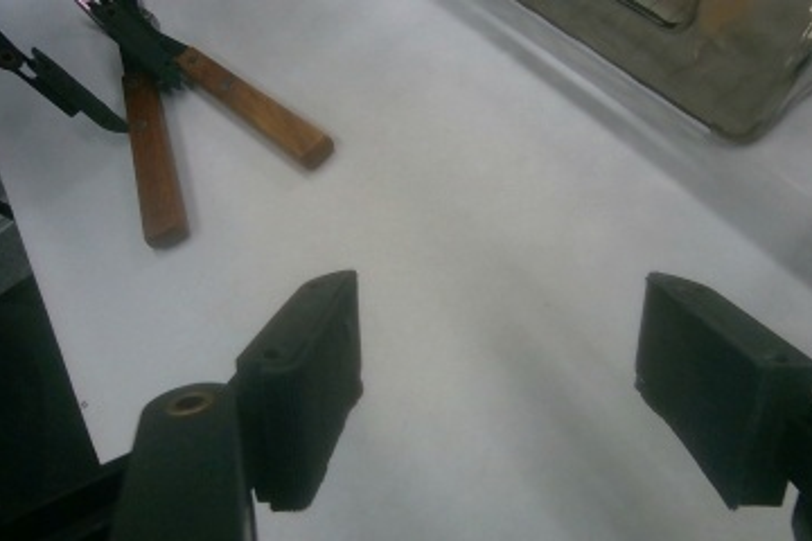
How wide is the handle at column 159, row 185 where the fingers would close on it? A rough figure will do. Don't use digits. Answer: seventeen millimetres
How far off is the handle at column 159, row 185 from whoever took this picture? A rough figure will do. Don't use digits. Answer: two hundred three millimetres
